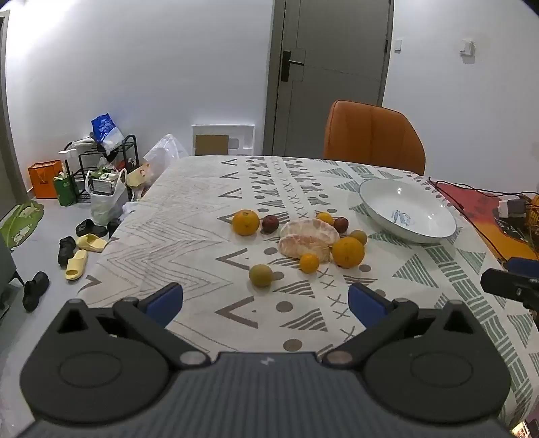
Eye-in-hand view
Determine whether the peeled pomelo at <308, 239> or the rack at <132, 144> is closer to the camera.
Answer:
peeled pomelo
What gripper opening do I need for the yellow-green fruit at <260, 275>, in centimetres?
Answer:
3
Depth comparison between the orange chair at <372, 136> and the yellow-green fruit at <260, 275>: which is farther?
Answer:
orange chair
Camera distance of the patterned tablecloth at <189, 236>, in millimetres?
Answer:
348
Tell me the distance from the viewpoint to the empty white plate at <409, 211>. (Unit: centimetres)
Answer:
46
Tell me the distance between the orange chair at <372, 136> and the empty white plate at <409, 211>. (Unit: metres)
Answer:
0.55
